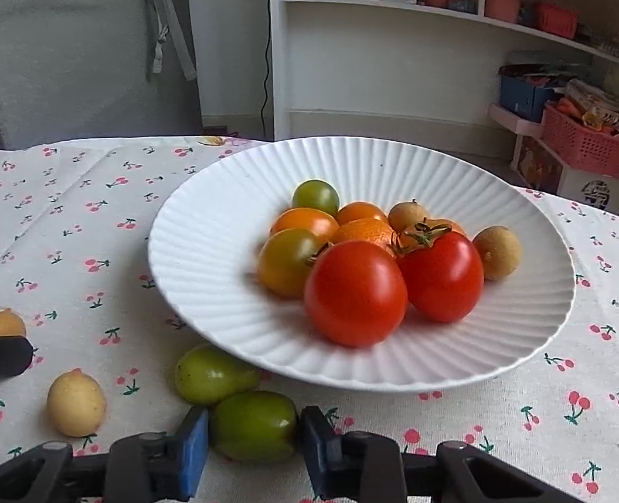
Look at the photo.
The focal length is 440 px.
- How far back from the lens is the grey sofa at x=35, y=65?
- 42.9 centimetres.
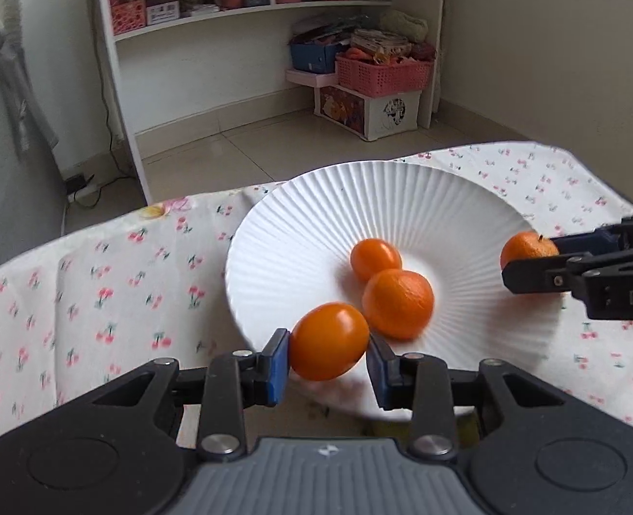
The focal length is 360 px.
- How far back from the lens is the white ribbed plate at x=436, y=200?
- 27.3 centimetres.
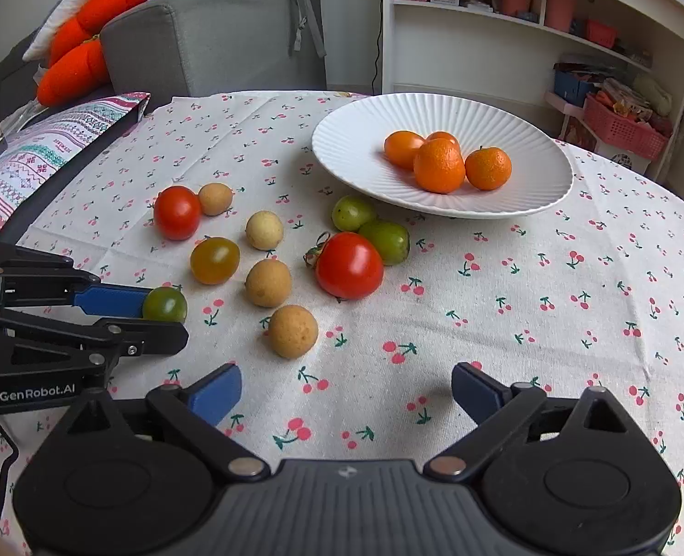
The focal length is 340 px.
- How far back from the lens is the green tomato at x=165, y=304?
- 17.1 centimetres.
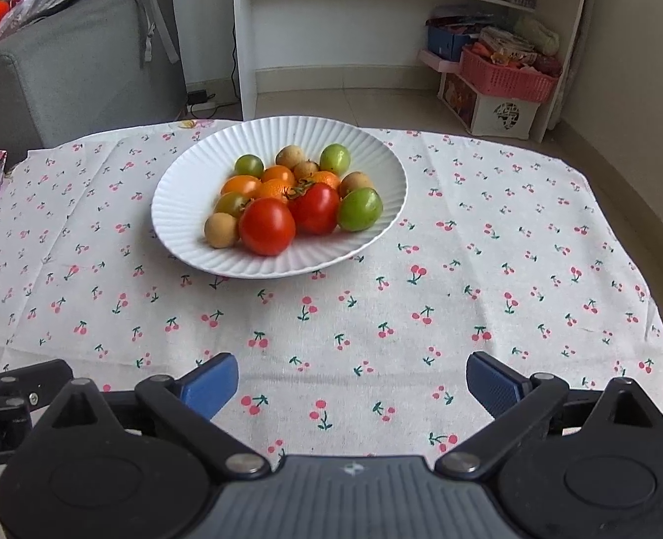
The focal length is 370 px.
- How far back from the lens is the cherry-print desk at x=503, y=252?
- 28.7 centimetres.
